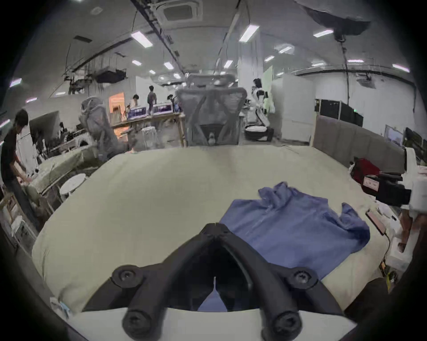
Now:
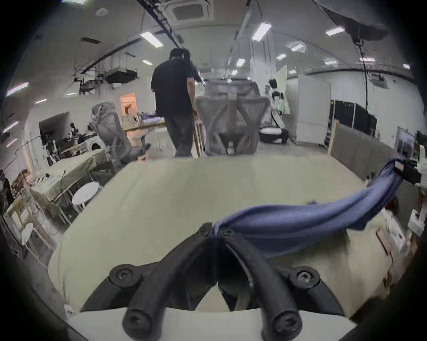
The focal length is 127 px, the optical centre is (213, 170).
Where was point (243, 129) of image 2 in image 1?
[223, 120]
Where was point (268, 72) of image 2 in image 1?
[254, 73]
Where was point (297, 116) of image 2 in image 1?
[282, 115]
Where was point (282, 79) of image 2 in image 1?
[268, 79]
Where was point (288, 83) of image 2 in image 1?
[273, 83]
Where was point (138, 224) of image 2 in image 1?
[118, 202]
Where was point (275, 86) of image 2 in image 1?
[260, 86]
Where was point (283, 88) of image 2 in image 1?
[268, 88]
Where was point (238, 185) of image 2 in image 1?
[216, 168]
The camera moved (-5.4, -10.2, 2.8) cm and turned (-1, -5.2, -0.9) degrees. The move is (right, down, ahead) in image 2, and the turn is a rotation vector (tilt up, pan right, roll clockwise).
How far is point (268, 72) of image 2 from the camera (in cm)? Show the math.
Same point in image 1: (254, 73)
Lens distortion: too large to triangulate
Depth ≈ 410.5 cm
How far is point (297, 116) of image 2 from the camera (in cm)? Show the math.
Same point in image 1: (282, 115)
Lens distortion: too large to triangulate
Depth ≈ 246.9 cm
